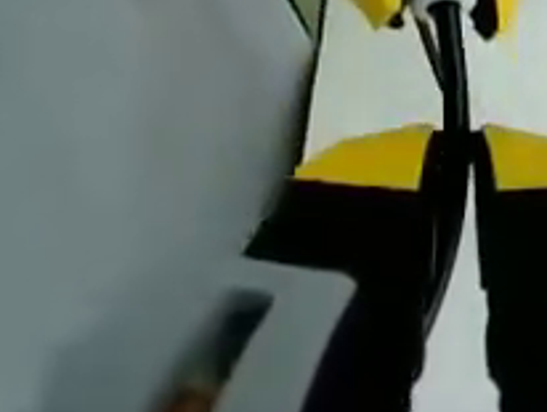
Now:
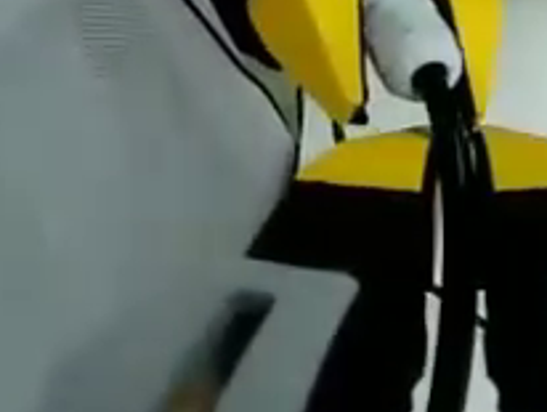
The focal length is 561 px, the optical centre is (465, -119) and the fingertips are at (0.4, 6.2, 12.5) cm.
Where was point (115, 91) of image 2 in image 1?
out of view
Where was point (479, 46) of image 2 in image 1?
out of view
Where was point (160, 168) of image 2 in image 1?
[180, 70]
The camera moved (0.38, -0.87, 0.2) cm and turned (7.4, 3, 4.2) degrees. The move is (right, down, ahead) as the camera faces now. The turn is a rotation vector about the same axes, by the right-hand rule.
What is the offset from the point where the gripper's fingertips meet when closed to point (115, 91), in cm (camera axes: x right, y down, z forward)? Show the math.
In image 1: out of view, so can't triangulate
Estimated depth ≈ 24.4 cm
Right of the camera ≈ -18.9 cm
Down from the camera ≈ 11.3 cm
Offset = (right, down, depth) − fingertips = (-18.9, 11.3, 24.4) − (0.4, 6.2, 12.5) = (-19.3, 5.1, 11.9) cm
Between the fingers? no
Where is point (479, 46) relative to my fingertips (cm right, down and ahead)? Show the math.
In image 1: out of view, so can't triangulate
Estimated depth ≈ 14.0 cm
Right of the camera = (x − centre x) × depth / focal length = (479 − 465) × 14.0 / 561 = 0.3 cm
Down from the camera = (y − centre y) × depth / focal length = (46 − (-119)) × 14.0 / 561 = 4.1 cm
Offset = (right, down, depth) − fingertips = (0.3, 4.1, 14.0) − (0.4, 6.2, 12.5) = (-0.1, -2.1, 1.5) cm
Between the fingers? no
